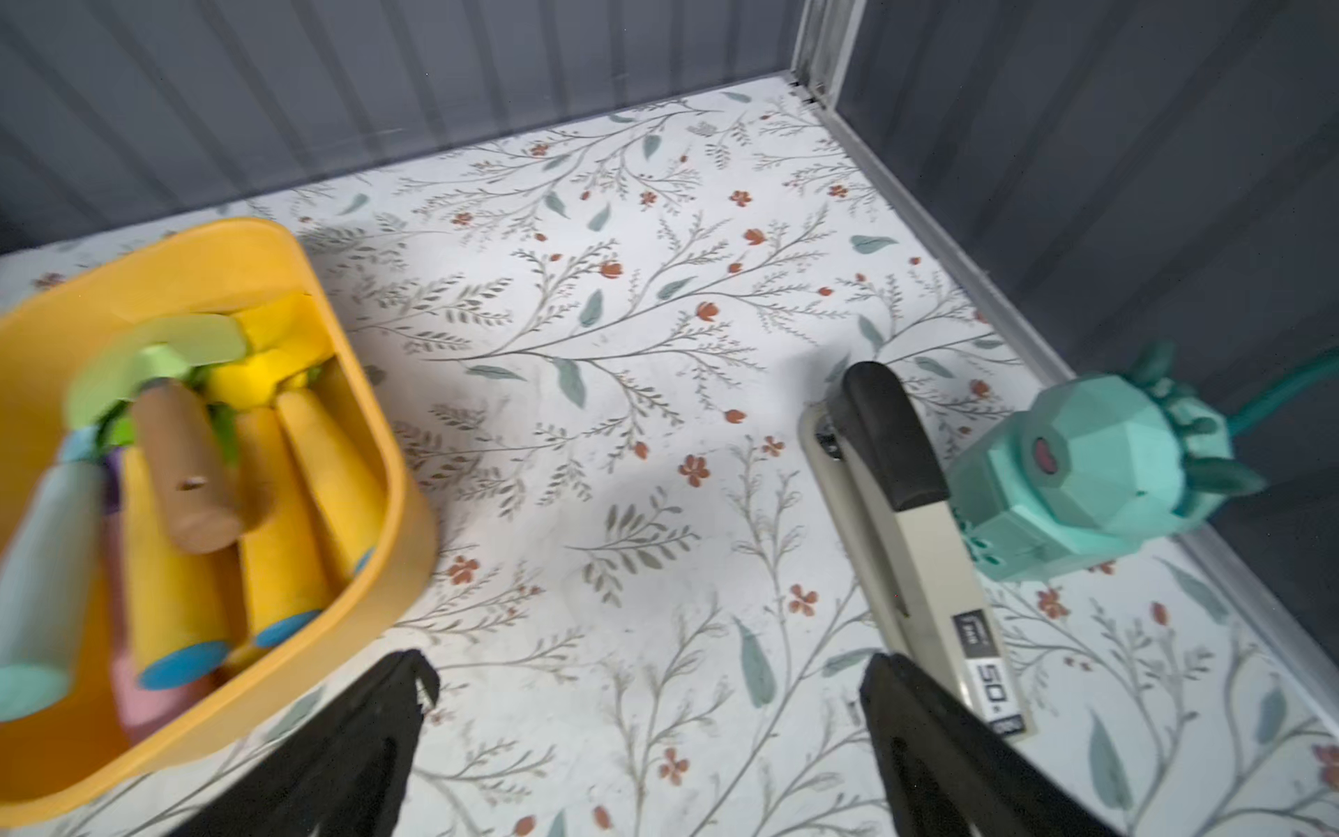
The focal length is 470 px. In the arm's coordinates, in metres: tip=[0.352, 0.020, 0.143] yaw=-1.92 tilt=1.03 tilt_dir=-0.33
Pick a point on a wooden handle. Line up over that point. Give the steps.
Wooden handle: at (174, 434)
Going straight down, the gripper lands at: (660, 707)
Gap right in the image ~ -0.195 m
Gap up in the image ~ 0.085 m
Image right, in the arm's axes = (cos(yaw), sin(yaw)) = (cos(-1.92), sin(-1.92)) = (-0.342, -0.940)
Image up, in the arm's axes = (-sin(yaw), cos(yaw)) = (0.940, -0.342)
Move = gap right * image right + gap up * image up = -0.195 * (-0.342, -0.940) + 0.085 * (0.940, -0.342) = (0.147, 0.154) m
Target = tip + move = (0.352, 0.020) + (0.147, 0.154) = (0.499, 0.174) m
Distance to move = sqrt(0.147**2 + 0.154**2) = 0.213 m
Lined up to begin with (within 0.02 m)? 0.213 >= 0.02, so no
